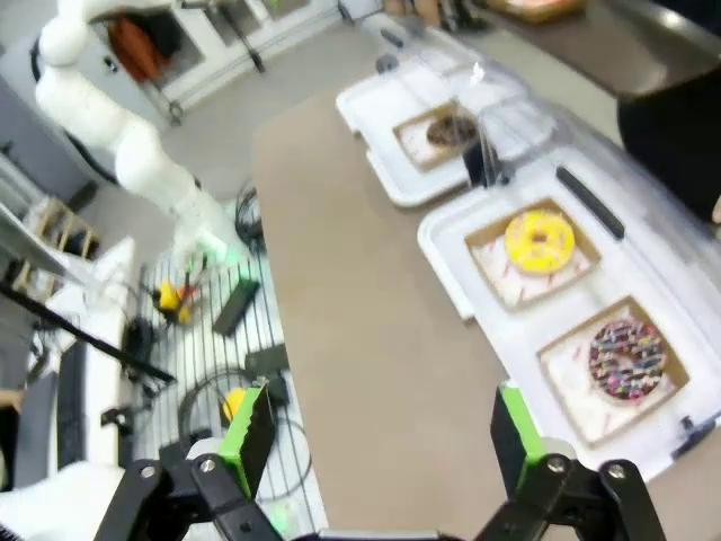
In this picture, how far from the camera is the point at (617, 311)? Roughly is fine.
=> I'd estimate 16 in.
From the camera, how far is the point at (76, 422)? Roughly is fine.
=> Roughly 31 in from the viewpoint.
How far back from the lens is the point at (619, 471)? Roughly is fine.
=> I'd say 3 in.
